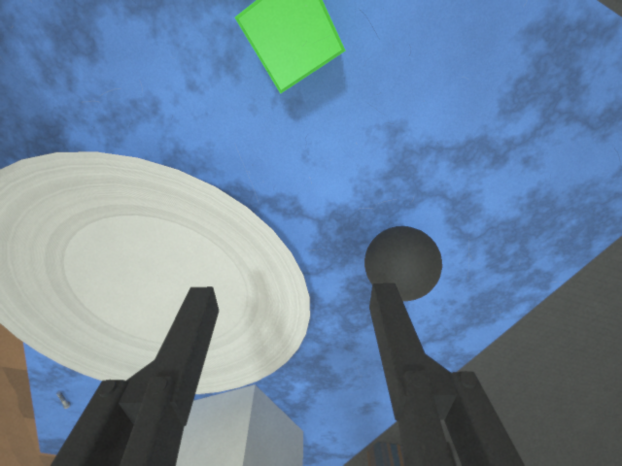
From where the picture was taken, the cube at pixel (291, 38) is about 11.7cm away.
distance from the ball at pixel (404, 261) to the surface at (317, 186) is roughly 6.6cm
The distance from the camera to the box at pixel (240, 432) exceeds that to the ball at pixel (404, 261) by 10.6cm.
